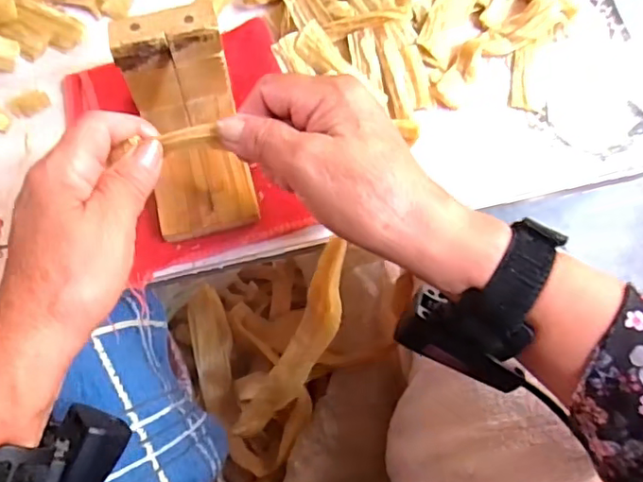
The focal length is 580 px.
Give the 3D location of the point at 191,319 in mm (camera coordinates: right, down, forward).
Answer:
(-129, 78, 567)

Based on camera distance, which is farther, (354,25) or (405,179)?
(354,25)

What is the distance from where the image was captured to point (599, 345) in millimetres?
250

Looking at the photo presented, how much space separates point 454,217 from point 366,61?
0.176m

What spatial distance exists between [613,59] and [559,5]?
0.056m

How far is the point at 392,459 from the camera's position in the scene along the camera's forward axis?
0.441m

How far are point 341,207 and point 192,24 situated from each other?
0.146 meters

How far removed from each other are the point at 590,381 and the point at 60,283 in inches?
9.22

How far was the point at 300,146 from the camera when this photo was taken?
25.5 centimetres

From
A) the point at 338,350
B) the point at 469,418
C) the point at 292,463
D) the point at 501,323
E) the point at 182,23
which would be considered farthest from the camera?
the point at 338,350

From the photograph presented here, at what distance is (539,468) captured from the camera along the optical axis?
0.348 metres

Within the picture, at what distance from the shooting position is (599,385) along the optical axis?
0.837 ft

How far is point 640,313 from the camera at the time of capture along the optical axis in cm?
25.2

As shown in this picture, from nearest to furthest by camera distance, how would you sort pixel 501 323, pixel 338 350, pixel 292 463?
pixel 501 323, pixel 292 463, pixel 338 350

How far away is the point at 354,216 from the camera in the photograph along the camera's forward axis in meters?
0.255

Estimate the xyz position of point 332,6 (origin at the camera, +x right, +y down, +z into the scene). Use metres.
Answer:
(0.007, -0.159, 0.393)

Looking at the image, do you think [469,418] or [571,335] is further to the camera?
[469,418]

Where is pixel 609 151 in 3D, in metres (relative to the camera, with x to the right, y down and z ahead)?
(0.190, -0.059, 0.390)

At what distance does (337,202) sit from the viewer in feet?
0.836

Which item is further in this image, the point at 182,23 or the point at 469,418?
the point at 469,418

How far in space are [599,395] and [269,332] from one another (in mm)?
373

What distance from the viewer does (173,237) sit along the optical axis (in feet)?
1.131

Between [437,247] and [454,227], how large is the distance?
12mm
